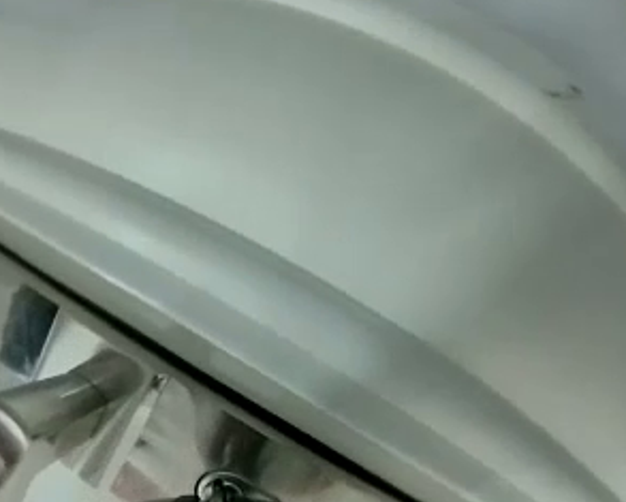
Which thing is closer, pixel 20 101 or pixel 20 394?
pixel 20 394

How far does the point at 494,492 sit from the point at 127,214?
15.0 centimetres

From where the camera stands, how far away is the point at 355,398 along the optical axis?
89mm

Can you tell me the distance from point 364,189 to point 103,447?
13.3 centimetres

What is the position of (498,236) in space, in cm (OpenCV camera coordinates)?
(4.9, -0.6, 8.6)

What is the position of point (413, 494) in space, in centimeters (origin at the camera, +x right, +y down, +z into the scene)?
(4.5, 8.9, 10.5)

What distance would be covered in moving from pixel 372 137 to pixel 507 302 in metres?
0.055

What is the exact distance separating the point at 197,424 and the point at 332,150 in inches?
3.92

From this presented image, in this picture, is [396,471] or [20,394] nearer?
[20,394]

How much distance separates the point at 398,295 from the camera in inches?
3.48

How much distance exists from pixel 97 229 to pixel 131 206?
1.5cm

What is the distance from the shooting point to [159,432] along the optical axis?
3.85 inches

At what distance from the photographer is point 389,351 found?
8.9cm

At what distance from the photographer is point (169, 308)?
89 millimetres

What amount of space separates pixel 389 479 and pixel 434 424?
0.039 m

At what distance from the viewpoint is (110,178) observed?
0.090 meters

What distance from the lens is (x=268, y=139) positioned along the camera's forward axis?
8.8cm

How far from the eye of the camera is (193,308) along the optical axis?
90 mm

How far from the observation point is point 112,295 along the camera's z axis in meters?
0.115

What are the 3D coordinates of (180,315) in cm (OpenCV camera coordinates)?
(-3.9, 1.8, 8.9)
